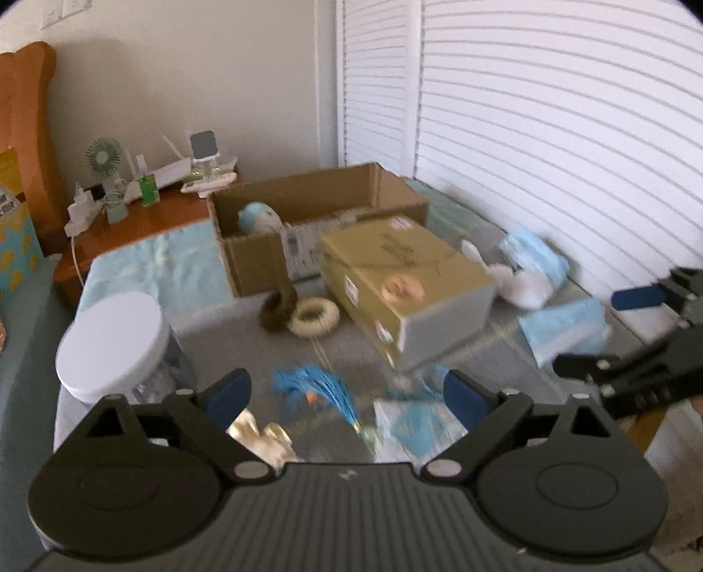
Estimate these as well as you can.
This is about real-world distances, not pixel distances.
Between pixel (499, 44) and pixel (559, 332), the distance is 15.0 inches.
The segment joining pixel (290, 412) and pixel (429, 235) has a length of 7.5 inches.
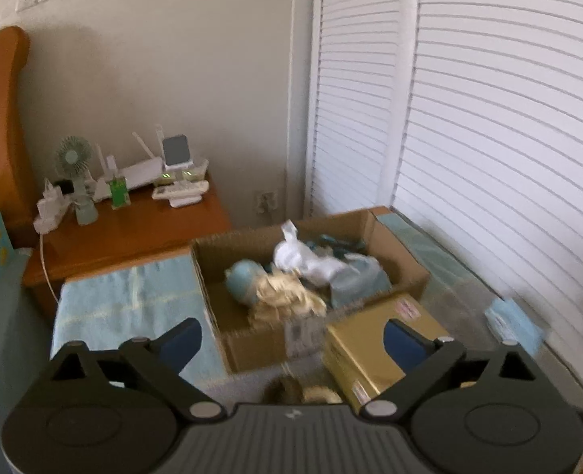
Between pixel (200, 279) and pixel (106, 239), the distance is 15.8 inches.
The segment joining pixel (352, 103) and pixel (311, 472) has a length of 29.4 inches.
